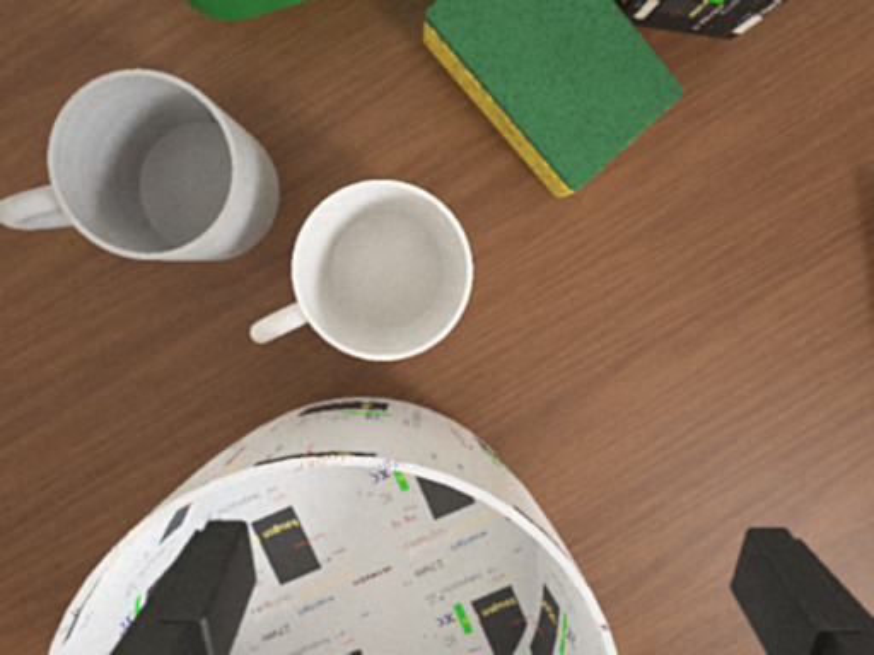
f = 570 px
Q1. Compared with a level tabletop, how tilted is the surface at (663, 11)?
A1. 90 degrees

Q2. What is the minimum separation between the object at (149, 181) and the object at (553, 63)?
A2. 10.1 centimetres

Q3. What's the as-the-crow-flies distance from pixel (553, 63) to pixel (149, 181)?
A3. 21.3 centimetres

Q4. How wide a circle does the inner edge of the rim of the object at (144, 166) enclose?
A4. 7.0 centimetres

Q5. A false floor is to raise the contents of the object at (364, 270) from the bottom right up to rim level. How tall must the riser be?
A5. 6.2 centimetres

